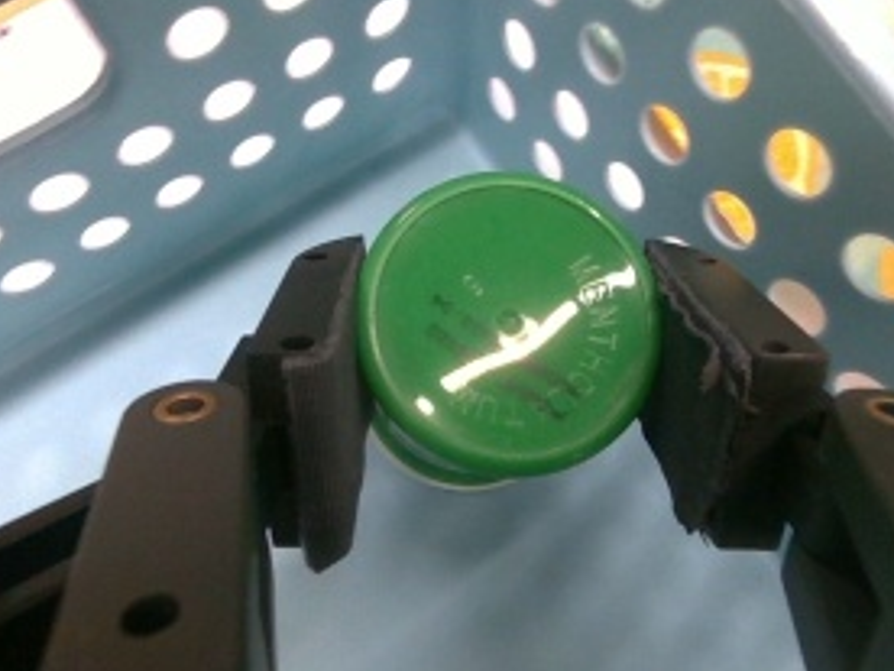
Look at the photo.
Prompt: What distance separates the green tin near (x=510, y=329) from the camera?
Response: 8.3cm

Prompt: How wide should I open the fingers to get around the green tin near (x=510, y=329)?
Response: 3.6cm

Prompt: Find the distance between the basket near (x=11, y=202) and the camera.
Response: 10.4cm

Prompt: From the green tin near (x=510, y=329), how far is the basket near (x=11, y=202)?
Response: 7.8cm

